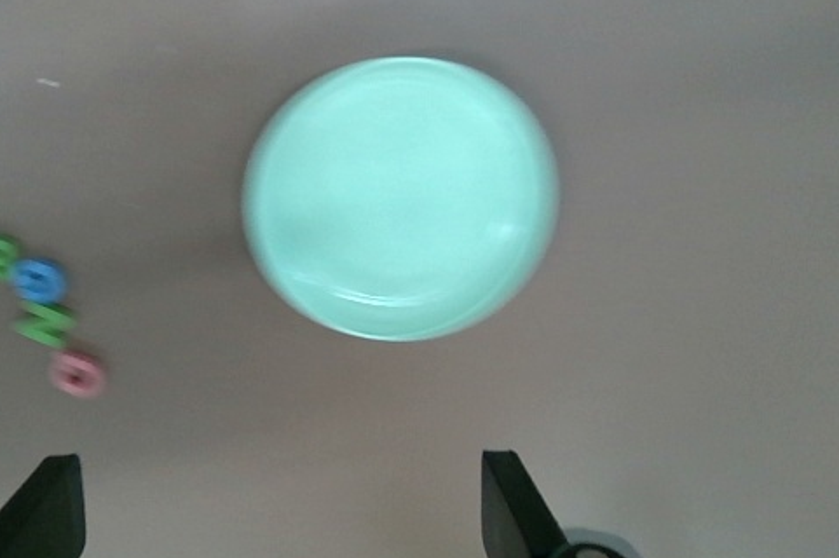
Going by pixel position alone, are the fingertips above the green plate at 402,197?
no
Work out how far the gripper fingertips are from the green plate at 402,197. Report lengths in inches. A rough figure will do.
about 13 in
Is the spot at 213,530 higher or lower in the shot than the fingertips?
lower
